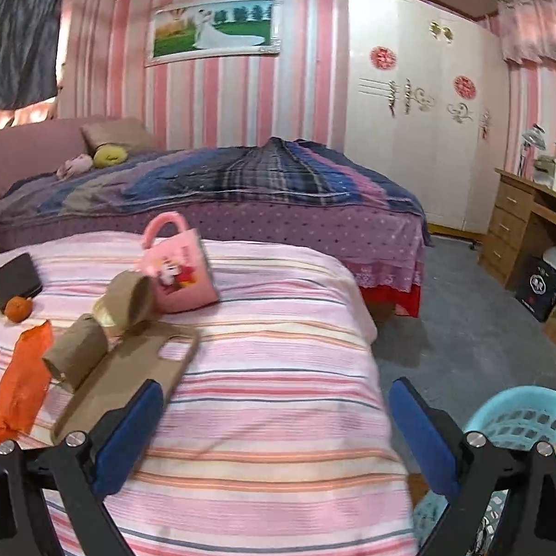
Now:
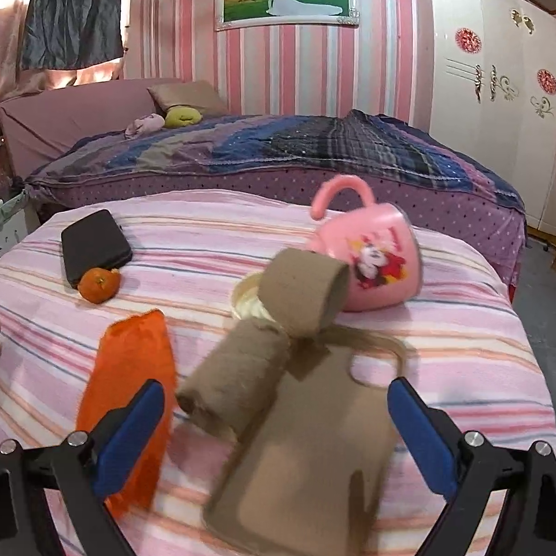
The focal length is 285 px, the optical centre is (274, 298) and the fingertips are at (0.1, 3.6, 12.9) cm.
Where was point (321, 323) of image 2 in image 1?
[131, 319]
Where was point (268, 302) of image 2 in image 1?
[110, 310]
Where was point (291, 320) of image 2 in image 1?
[117, 319]
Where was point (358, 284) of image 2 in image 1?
[163, 290]
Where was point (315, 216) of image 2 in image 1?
[144, 246]
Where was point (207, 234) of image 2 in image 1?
[92, 268]
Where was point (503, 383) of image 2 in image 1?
[287, 356]
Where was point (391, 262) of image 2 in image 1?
[183, 271]
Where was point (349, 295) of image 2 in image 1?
[158, 299]
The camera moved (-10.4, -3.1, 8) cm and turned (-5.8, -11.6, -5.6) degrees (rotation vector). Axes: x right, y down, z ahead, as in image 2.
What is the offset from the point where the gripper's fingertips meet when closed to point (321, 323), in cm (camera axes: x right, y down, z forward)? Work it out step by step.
Same point in image 1: (131, 319)
Lens distortion: too large to triangulate
Depth ≈ 16.6 cm
Right of the camera = (x - centre x) · depth / focal length = (321 - 274) · 16.6 / 285 = 2.7 cm
Down from the camera = (y - centre y) · depth / focal length = (323 - 298) · 16.6 / 285 = 1.5 cm
From the fingertips = (right, down, depth) - fingertips = (2.7, 1.5, 16.6) - (0.1, 3.6, 12.9) = (2.6, -2.1, 3.7) cm
Would the fingertips close on that exact spot? no
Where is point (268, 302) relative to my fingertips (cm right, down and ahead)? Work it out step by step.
Same point in image 1: (110, 310)
Lens distortion: too large to triangulate
Depth ≈ 18.6 cm
Right of the camera = (x - centre x) · depth / focal length = (268 - 274) · 18.6 / 285 = -0.4 cm
Down from the camera = (y - centre y) · depth / focal length = (302 - 298) · 18.6 / 285 = 0.3 cm
From the fingertips = (right, down, depth) - fingertips = (-0.4, 0.3, 18.6) - (0.1, 3.6, 12.9) = (-0.5, -3.3, 5.7) cm
Would the fingertips close on that exact spot? no
